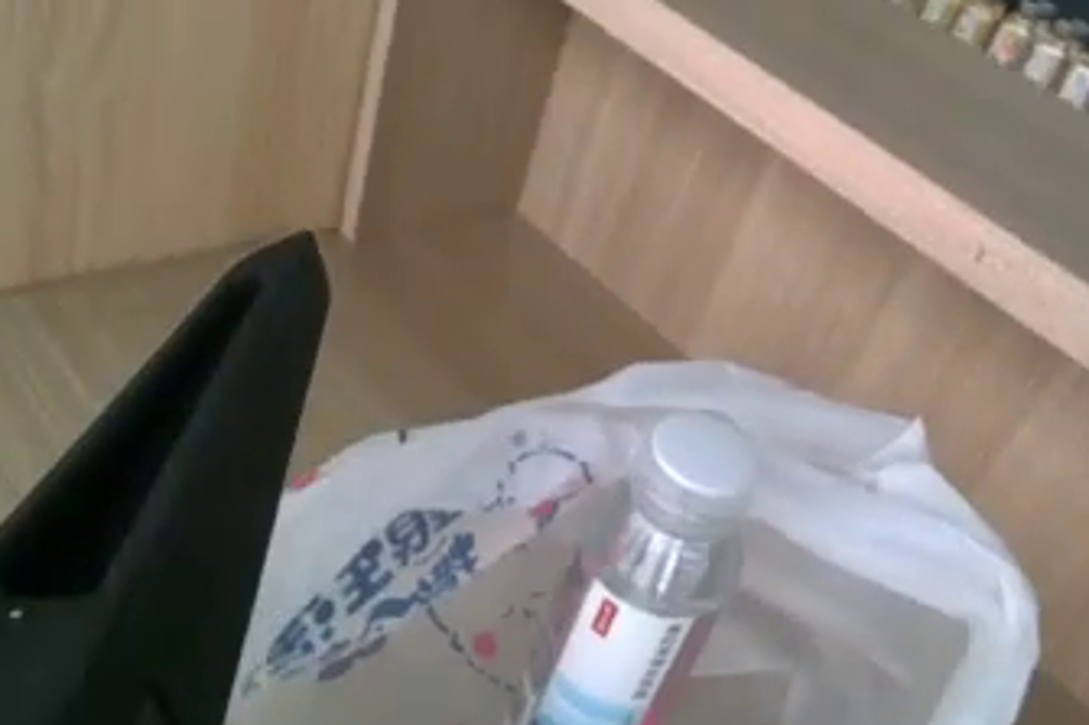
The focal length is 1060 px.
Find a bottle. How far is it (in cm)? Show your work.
Location: (635, 606)
Edge pixels: (585, 588), (704, 640)
Size in the image = sqrt((704 - 585)**2 + (640 - 588)**2) = 130 px
Physical size ~ 4.2 cm
Distance from the camera = focal length * physical size / size in the image = 1060 * 4.2 / 130 = 34.2 cm
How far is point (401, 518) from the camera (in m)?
0.303
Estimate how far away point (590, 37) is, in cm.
65.5
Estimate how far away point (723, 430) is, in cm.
33.1
